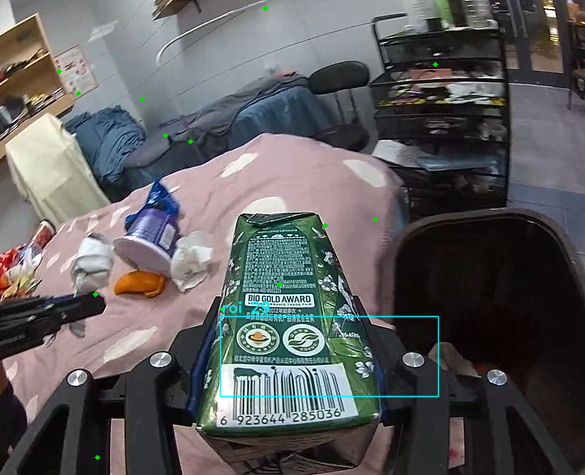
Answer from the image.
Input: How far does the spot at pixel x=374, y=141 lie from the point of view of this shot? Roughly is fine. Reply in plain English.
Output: 51 inches from the camera.
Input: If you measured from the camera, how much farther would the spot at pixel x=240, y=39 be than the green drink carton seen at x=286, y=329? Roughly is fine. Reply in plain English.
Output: Close to 52 inches.
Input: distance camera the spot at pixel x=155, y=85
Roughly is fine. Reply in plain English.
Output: Maybe 86 inches.
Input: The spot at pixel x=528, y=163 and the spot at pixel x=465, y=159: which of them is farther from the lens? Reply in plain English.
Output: Farther: the spot at pixel x=528, y=163
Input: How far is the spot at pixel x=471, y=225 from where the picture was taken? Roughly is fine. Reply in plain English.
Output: Close to 11 inches.
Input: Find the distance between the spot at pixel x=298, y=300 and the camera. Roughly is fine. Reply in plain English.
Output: Roughly 4 inches from the viewpoint.
